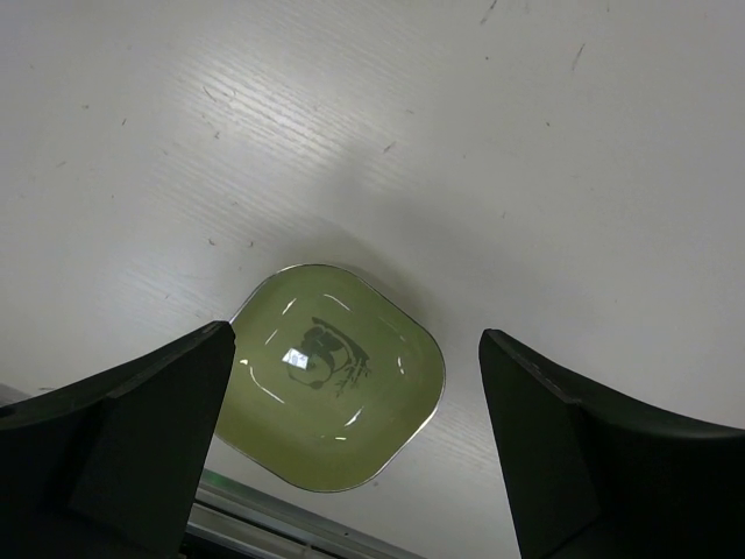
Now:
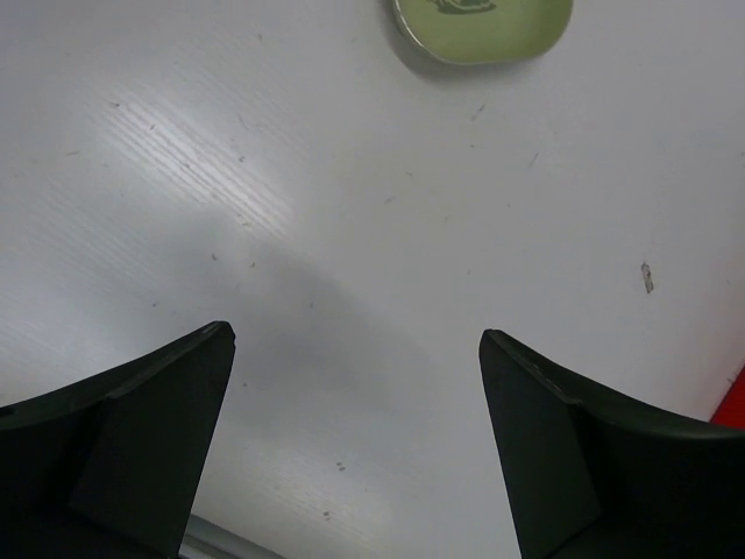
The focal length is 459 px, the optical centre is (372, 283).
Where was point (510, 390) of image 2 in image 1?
on the gripper
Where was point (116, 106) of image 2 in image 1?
[86, 109]
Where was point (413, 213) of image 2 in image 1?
[421, 158]
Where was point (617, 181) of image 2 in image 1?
[717, 55]
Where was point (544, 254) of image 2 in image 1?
[607, 177]
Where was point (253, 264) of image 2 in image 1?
[250, 244]
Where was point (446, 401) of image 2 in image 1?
hidden
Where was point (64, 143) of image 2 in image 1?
[52, 157]
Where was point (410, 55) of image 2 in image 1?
out of view
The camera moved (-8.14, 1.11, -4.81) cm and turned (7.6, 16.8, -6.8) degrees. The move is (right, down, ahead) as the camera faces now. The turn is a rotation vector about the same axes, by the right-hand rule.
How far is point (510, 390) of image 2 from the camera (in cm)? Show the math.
In image 1: it moves with the camera, so can't triangulate
Depth ≈ 11.6 cm
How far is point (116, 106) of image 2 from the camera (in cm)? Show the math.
In image 1: (86, 109)
Lens distortion: small
Without the rotation = (86, 109) rotated by (-7.6, -16.8, 6.8) degrees = (-98, 92)
Parallax in x = -98 − 116 = -214 px
Pixels from centre = -98 − 372 = -470 px
Depth = (focal length × move right − pixels from centre × move ahead) / parallax = (459 × (-8.14) − (-470) × (-4.81)) / (-214) = (-3736.26 − 2260.7) / (-214) = -5996.96 / (-214) = 28.0 cm
